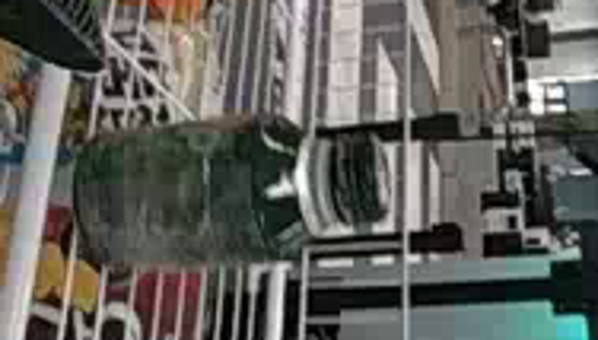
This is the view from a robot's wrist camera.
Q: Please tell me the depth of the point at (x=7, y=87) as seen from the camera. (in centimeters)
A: 55.8 cm
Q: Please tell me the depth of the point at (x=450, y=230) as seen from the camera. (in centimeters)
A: 169.5 cm
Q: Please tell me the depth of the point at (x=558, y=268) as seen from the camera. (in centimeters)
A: 131.6 cm
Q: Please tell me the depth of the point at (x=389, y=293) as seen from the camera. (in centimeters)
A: 141.7 cm
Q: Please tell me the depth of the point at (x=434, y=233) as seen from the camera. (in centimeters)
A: 170.3 cm
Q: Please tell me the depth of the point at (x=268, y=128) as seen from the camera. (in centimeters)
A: 29.8 cm
